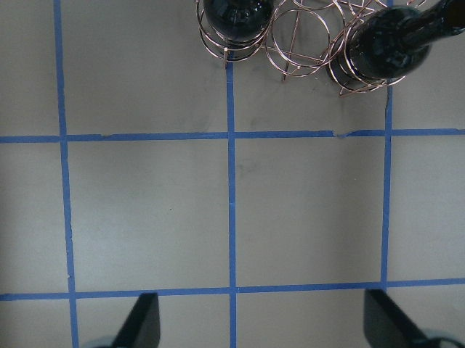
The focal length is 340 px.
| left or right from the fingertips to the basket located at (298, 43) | Right. |
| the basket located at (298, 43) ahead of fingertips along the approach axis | 0.35 metres. |
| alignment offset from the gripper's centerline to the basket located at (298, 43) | 0.08 metres to the right / 0.22 metres up. |
